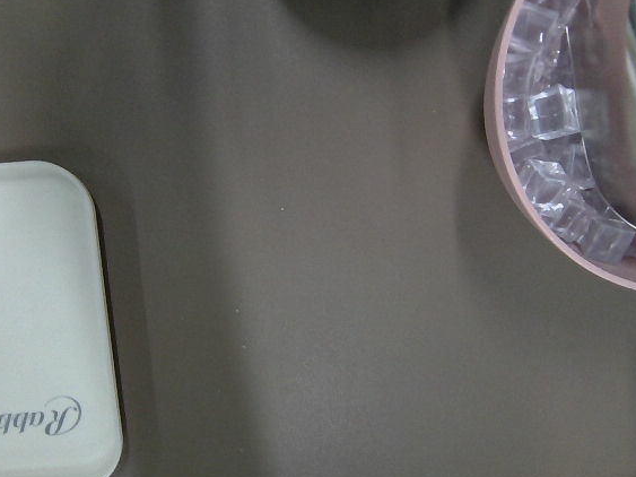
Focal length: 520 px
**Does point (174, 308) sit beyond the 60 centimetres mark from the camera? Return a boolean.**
false

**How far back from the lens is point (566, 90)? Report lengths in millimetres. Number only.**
281

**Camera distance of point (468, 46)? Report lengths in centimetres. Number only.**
33.9

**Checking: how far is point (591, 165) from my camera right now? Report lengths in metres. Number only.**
0.279

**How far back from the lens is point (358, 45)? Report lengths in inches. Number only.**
13.3

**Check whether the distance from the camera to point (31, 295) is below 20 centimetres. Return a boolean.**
false

